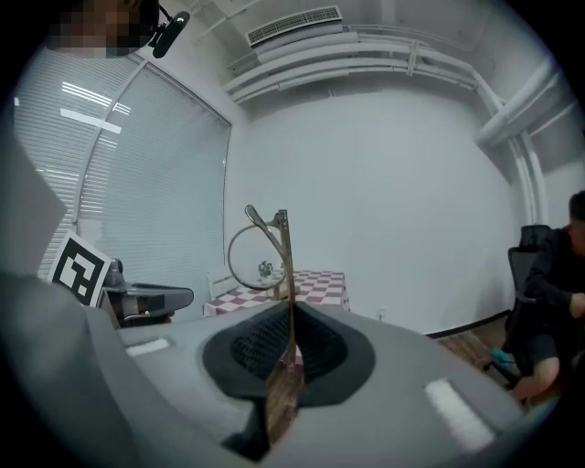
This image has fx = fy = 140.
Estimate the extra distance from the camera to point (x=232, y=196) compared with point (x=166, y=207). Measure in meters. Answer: 0.564
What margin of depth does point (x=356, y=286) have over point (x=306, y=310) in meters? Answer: 0.984
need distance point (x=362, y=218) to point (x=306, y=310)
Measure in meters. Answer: 1.124
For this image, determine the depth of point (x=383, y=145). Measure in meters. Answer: 0.978
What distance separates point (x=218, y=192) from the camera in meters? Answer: 1.154
